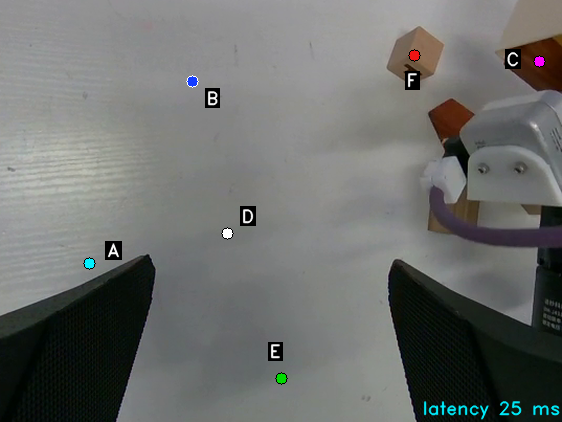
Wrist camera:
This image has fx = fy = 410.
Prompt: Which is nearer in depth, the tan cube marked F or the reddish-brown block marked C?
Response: The reddish-brown block.

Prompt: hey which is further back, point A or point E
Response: Point E.

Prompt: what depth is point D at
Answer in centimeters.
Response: 30.3 centimeters.

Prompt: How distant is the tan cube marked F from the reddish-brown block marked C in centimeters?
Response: 9.1 centimeters.

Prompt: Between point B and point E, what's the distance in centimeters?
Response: 23.4 centimeters.

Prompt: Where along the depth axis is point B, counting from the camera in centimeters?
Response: 29.5 centimeters.

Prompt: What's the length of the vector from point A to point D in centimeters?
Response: 9.5 centimeters.

